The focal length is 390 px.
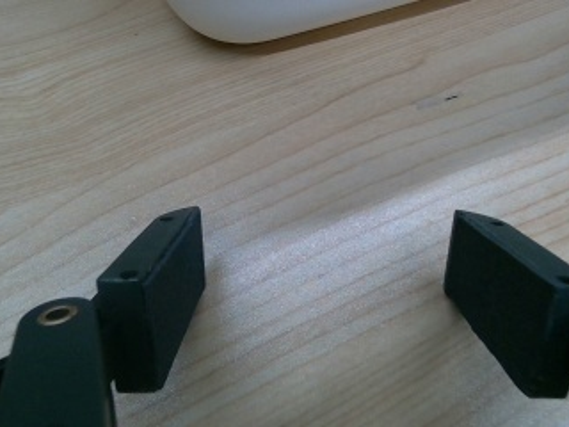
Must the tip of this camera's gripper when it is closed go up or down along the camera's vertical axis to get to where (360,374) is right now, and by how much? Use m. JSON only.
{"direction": "down", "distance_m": 0.032}

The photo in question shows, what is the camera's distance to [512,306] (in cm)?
7.0

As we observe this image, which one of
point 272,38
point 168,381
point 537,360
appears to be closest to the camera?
point 537,360

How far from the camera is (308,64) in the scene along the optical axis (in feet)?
0.490

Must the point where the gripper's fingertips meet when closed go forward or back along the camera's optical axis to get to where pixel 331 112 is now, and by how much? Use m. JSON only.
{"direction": "forward", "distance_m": 0.024}

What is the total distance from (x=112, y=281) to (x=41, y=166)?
0.279 ft

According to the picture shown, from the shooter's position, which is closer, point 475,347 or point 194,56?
point 475,347

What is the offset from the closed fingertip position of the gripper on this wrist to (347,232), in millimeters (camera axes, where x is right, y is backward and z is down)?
(8, -1, -2)

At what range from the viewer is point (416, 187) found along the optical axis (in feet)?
0.399

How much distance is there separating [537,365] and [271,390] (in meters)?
0.057

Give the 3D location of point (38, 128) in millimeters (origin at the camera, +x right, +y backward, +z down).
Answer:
(-85, -134, -29)

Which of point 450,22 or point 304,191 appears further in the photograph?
point 450,22

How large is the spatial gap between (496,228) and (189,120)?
10.2cm

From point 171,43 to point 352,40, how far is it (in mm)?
73

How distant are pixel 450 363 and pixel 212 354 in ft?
0.197

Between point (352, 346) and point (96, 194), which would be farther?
point (96, 194)

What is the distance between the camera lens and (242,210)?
11.8 centimetres

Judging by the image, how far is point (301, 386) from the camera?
94mm

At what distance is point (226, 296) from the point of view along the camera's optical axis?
105mm

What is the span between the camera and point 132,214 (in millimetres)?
117

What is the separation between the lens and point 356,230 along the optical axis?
114 mm

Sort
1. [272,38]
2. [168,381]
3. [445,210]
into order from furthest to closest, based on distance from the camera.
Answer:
[272,38] → [445,210] → [168,381]

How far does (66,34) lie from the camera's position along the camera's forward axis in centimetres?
15.8

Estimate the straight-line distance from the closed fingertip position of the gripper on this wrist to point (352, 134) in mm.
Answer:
42

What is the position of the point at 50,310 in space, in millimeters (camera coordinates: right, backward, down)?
(-38, -63, 16)

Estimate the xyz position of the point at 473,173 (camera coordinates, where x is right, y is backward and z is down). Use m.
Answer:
(0.062, -0.124, -0.013)

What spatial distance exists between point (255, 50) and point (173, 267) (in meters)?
0.109
